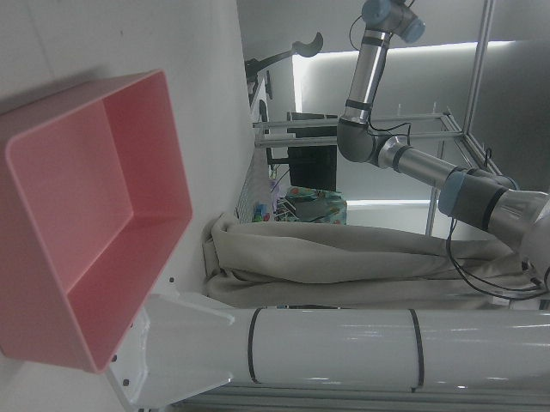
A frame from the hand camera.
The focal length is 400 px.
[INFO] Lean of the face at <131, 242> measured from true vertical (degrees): 2
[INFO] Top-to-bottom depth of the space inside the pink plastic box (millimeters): 97
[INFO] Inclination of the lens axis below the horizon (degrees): 7
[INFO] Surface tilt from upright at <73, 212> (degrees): 90
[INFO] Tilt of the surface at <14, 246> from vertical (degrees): 3
